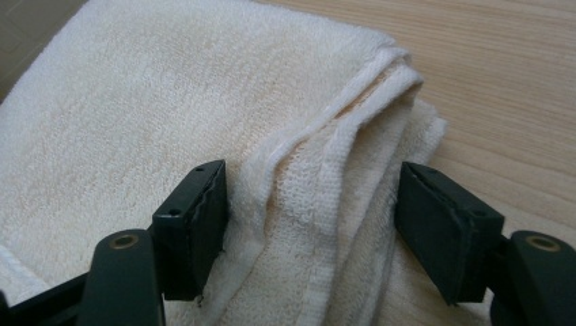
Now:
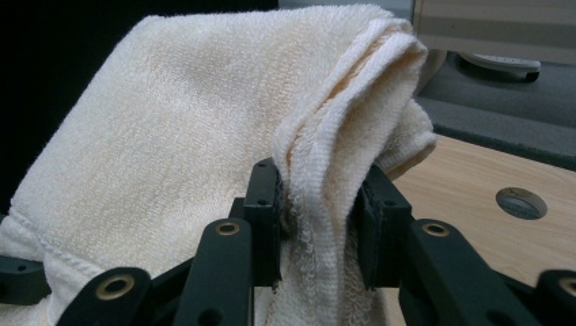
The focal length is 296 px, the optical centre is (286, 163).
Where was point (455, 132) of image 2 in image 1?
out of view
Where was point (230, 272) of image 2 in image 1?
on the gripper
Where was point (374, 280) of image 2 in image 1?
on the gripper
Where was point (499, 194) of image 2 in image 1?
out of view
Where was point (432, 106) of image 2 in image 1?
out of view
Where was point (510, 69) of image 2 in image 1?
out of view
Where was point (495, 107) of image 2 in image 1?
out of view
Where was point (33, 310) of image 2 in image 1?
out of view
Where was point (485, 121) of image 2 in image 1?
out of view
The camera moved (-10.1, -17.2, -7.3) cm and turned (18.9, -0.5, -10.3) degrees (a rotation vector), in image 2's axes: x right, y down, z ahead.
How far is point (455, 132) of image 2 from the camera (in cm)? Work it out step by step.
Match in image 1: out of view, so can't triangulate
Depth ≈ 130.1 cm
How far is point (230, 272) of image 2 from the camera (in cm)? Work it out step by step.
Match in image 1: it moves with the camera, so can't triangulate
Depth ≈ 5.6 cm
